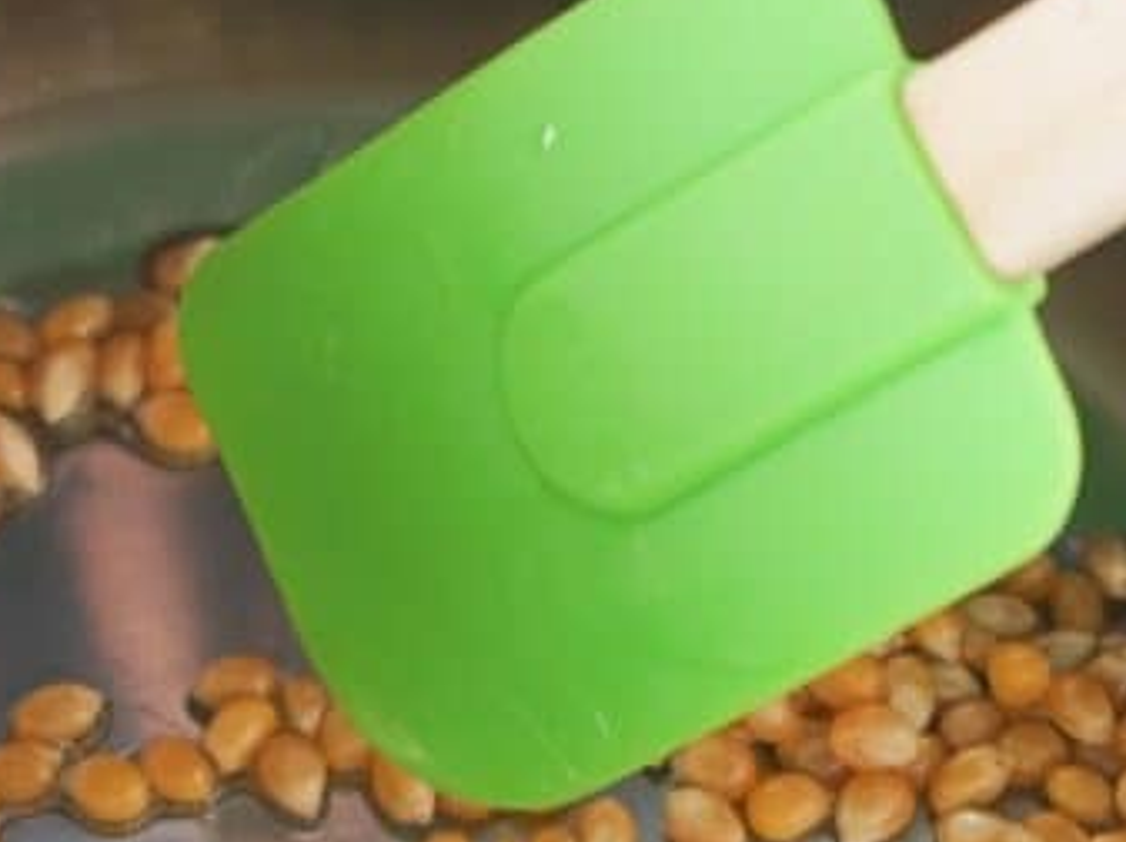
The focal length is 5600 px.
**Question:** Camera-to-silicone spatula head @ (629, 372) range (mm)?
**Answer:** about 548mm

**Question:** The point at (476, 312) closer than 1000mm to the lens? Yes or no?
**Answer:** yes

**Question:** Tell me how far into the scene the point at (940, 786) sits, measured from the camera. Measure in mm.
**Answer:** about 618mm

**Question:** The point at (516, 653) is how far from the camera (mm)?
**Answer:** about 574mm

